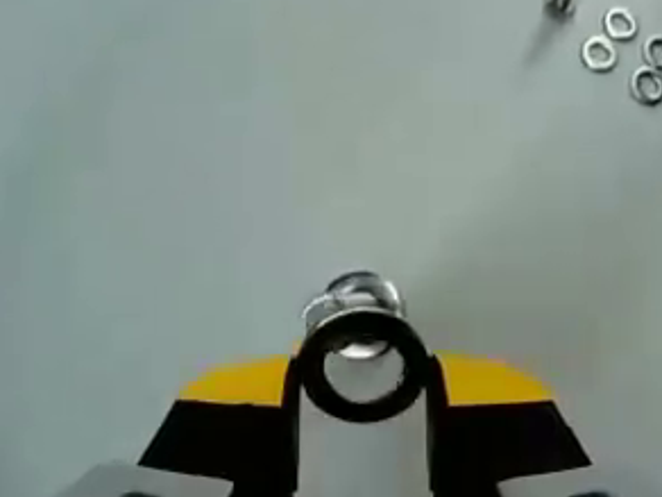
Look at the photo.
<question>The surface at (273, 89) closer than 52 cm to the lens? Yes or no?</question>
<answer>Yes</answer>
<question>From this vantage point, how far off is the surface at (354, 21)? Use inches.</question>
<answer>8.7 in</answer>
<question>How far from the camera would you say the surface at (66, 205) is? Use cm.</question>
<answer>25.7 cm</answer>
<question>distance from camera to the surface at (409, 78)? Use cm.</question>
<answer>21.2 cm</answer>
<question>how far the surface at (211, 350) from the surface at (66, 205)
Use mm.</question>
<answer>127 mm</answer>
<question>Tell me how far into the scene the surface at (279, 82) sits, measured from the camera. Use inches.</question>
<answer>9.0 in</answer>
